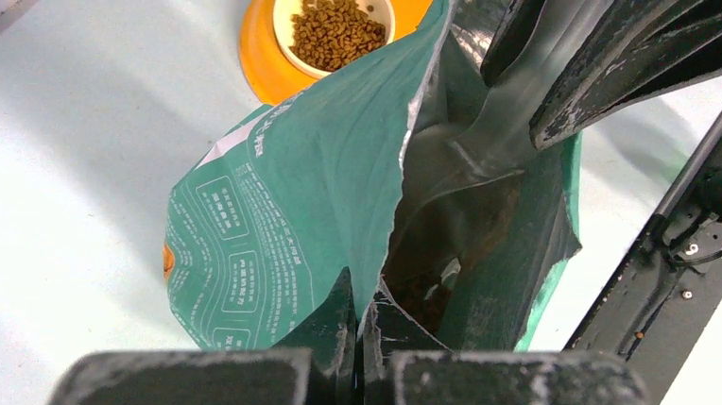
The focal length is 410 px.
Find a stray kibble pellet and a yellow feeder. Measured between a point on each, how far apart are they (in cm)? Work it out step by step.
Stray kibble pellet: pixel (338, 35), depth: about 43.2 cm
Yellow feeder: pixel (277, 80), depth: about 43.5 cm
Offset in the image plane: about 8.1 cm
Depth offset = 43.5 - 43.2 = 0.3 cm
Straight-line distance = sqrt(offset in the image plane^2 + depth offset^2) = sqrt(8.1^2 + 0.3^2) = 8.1 cm
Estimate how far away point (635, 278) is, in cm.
47.8
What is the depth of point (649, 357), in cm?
46.5
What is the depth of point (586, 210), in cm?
48.6
